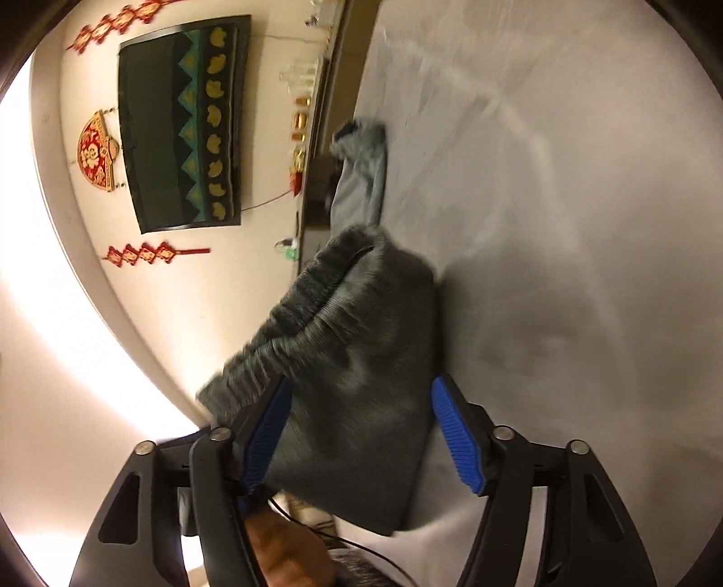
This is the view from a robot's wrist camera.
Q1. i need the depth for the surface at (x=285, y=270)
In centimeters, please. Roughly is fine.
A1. Relative to the camera, the surface at (x=285, y=270) sits at a depth of 244 centimeters.

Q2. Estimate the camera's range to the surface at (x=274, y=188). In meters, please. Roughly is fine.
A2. The surface at (x=274, y=188) lies at roughly 1.85 meters from the camera.

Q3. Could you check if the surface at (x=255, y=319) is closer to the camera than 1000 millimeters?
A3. no

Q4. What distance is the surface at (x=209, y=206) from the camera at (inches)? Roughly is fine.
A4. The surface at (x=209, y=206) appears at a camera distance of 67 inches.

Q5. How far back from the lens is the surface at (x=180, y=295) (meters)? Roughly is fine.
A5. The range from the camera to the surface at (x=180, y=295) is 2.33 meters.

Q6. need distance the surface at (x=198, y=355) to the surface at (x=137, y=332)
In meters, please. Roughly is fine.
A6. The surface at (x=198, y=355) and the surface at (x=137, y=332) are 0.86 meters apart.

